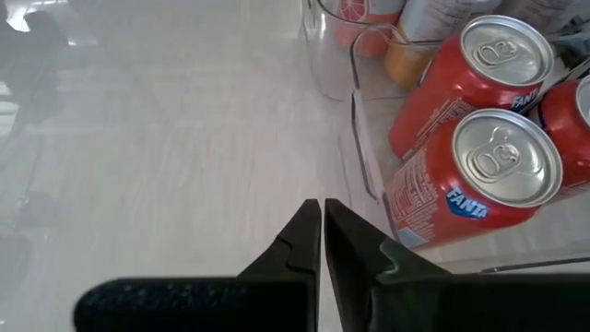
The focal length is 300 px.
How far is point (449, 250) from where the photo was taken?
0.851ft

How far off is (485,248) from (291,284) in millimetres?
287

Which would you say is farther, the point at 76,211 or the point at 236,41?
the point at 236,41

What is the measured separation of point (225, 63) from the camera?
328 mm

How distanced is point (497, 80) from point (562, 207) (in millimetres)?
192

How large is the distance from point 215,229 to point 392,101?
0.218 m

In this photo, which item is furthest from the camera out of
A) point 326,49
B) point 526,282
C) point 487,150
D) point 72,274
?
point 326,49

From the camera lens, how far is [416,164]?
0.603 ft

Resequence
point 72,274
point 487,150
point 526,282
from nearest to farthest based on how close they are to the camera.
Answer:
point 526,282 < point 487,150 < point 72,274

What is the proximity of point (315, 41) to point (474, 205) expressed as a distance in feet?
0.851

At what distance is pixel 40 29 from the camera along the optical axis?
0.338 metres

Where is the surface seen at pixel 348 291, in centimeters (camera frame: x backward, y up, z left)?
(-7.8, -3.3, -1.4)

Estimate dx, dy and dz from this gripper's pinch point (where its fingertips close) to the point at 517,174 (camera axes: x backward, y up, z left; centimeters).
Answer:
(-4.3, 1.3, -10.3)

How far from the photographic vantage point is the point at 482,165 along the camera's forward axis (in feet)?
0.503

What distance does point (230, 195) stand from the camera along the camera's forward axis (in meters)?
0.271

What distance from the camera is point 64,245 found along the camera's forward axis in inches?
9.84

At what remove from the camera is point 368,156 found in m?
0.291

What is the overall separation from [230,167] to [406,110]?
0.534ft

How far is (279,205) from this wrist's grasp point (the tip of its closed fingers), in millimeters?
162

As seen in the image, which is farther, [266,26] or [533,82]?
[266,26]

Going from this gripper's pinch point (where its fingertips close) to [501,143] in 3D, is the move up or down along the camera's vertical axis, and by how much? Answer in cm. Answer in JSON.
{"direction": "up", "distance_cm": 3.0}

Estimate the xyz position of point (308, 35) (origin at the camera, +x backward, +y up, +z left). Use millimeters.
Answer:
(-347, 150, -16)

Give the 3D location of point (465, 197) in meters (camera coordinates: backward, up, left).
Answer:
(-0.157, -0.017, -0.090)

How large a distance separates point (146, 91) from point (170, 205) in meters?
0.128

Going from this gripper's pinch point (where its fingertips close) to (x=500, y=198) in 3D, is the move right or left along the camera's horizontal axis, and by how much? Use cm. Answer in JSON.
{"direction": "right", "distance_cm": 9.1}

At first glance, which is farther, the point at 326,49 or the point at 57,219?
the point at 326,49

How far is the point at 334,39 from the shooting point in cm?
34.7
